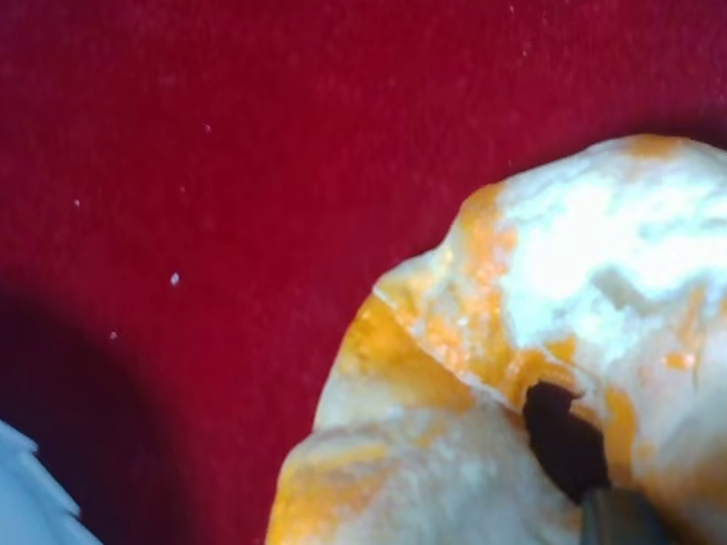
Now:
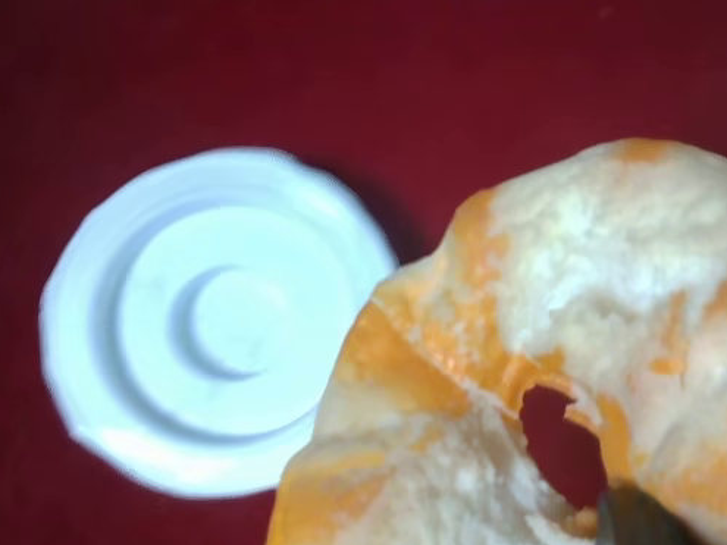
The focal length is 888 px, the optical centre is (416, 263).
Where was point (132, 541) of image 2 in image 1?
out of view
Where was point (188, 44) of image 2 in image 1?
out of view
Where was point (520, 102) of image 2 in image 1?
out of view
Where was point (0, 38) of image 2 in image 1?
out of view
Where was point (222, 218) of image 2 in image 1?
out of view
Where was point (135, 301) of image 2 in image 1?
out of view
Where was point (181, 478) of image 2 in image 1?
out of view
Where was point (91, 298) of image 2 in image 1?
out of view
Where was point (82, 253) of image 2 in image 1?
out of view
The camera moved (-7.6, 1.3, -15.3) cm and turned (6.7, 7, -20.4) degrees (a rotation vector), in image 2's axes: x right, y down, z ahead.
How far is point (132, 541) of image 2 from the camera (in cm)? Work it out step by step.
Same point in image 1: out of view, so can't triangulate
Depth ≈ 29.6 cm
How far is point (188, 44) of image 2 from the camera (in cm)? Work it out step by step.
Same point in image 1: out of view, so can't triangulate
Depth ≈ 32.2 cm
